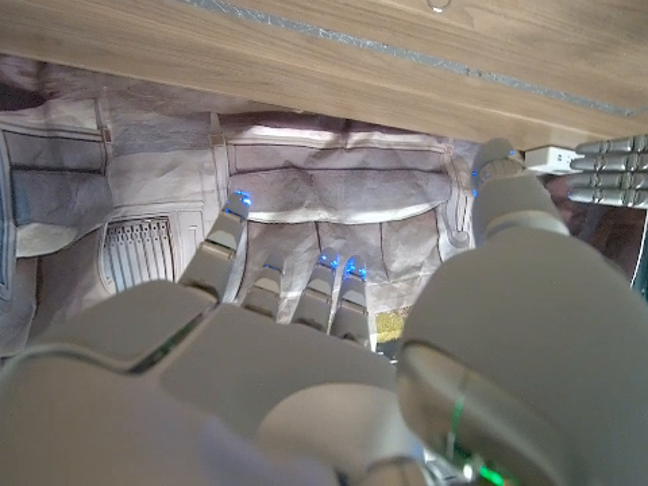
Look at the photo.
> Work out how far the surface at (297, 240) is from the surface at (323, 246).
5.7 cm
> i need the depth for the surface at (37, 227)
Around 55.0 cm.
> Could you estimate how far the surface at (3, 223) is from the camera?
Approximately 52.5 cm.
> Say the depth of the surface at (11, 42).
About 47.1 cm from the camera.
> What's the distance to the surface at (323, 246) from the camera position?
It's roughly 66.8 cm from the lens.
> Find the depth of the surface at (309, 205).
67.7 cm, roughly.
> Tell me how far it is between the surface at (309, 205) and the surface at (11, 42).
51.6 cm
